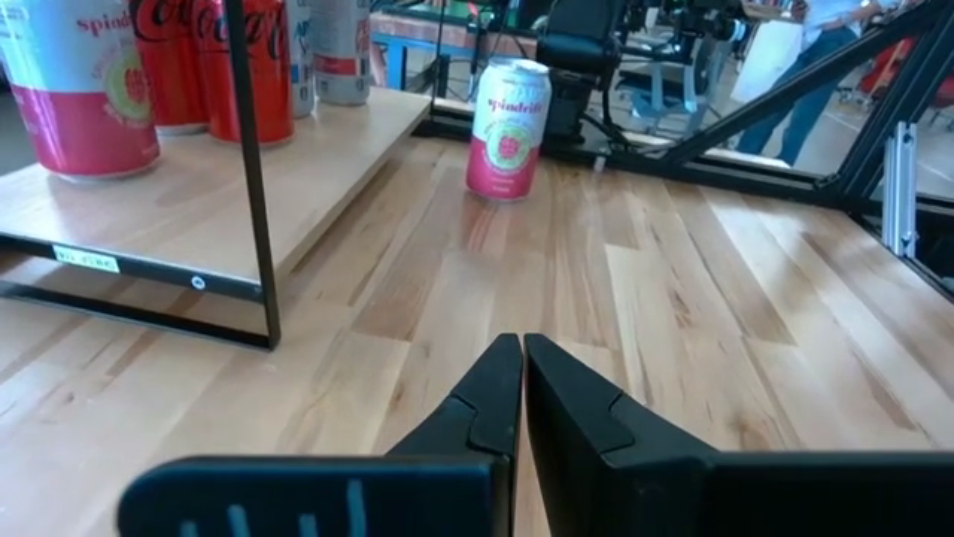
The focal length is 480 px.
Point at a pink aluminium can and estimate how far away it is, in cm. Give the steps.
Pixel: (512, 106)
Edge pixels: (492, 197), (522, 60)
Apparent size = sqrt((522 - 492)**2 + (197 - 60)**2) = 140 px
Physical size ~ 12.3 cm
Depth = focal length * physical size / apparent size = 480 * 12.3 / 140 = 42.2 cm
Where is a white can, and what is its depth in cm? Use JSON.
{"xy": [336, 76], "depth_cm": 49.2}
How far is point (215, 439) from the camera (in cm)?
21.5
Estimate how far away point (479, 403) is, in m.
0.07
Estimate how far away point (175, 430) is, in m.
0.22
